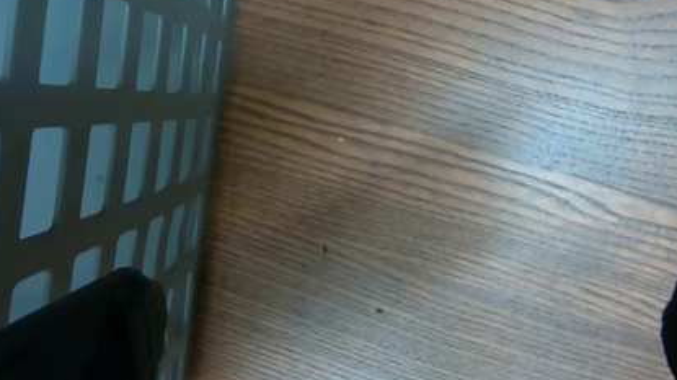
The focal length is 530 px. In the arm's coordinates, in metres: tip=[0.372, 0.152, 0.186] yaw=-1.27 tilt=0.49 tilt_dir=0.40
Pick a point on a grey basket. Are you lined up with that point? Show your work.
Grey basket: at (20, 15)
Where the gripper would land: (425, 186)
Error right in the image ≈ -0.083 m
Error up in the image ≈ 0.055 m
Image right, in the arm's axes = (cos(yaw), sin(yaw)) = (cos(-1.27), sin(-1.27)) = (0.296, -0.955)
Image up, in the arm's axes = (-sin(yaw), cos(yaw)) = (0.955, 0.296)
Move = error right · image right + error up · image up = -0.083 · (0.296, -0.955) + 0.055 · (0.955, 0.296) = (0.028, 0.096) m
Target = tip + move = (0.372, 0.152) + (0.028, 0.096) = (0.400, 0.248) m
Distance to move = √(0.028² + 0.096²) = 0.100 m
Lined up (within 0.02 m)? 0.100 ≥ 0.02, so no
